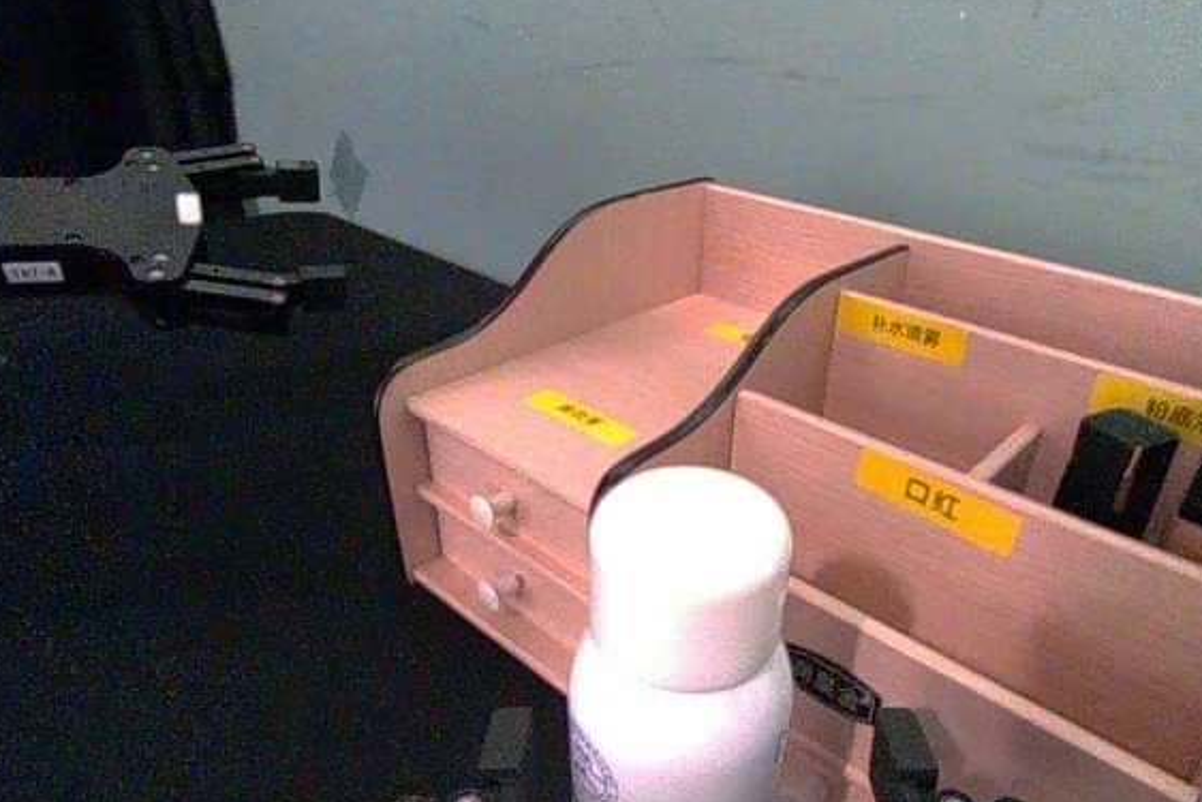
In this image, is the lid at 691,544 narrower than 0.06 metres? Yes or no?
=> yes
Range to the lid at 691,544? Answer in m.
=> approximately 0.141 metres
